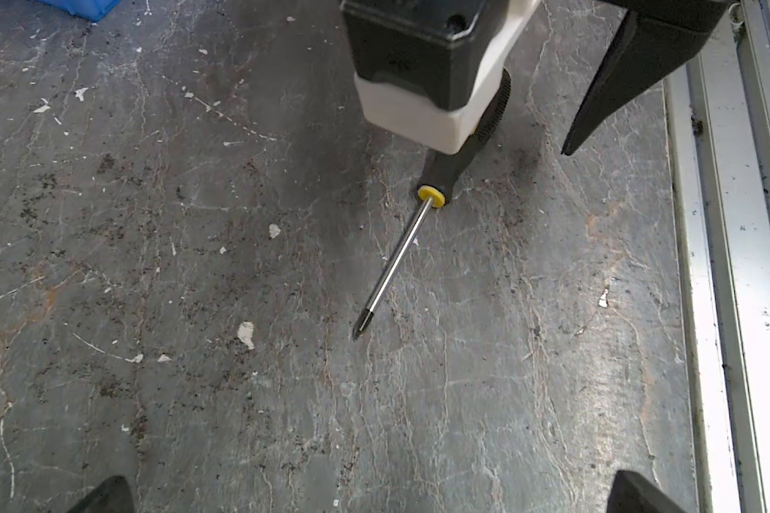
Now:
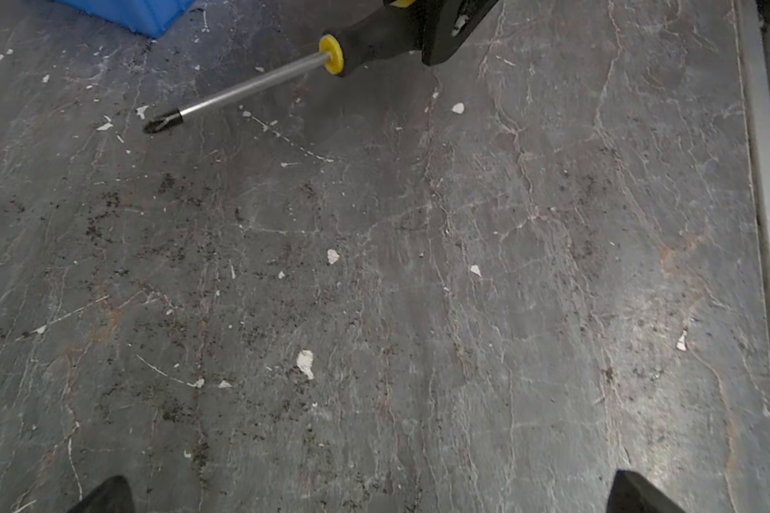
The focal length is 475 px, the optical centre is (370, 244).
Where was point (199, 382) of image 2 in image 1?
[137, 357]
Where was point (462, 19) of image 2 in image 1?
out of view
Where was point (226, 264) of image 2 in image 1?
[167, 241]
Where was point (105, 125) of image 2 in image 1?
[42, 107]
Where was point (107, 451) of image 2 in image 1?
[41, 430]
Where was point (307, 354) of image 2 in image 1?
[248, 326]
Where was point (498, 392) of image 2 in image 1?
[433, 353]
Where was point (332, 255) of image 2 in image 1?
[274, 229]
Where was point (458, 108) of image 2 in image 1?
hidden
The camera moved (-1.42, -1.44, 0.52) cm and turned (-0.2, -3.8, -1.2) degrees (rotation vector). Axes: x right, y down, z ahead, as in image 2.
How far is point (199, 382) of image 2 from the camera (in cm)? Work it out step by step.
Match in image 1: (137, 357)
Lens distortion: small, but non-square pixels can throw off triangulation
Depth by eye ≈ 22.4 cm
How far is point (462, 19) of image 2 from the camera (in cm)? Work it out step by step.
Match in image 1: out of view, so can't triangulate
Depth by eye ≈ 18.7 cm
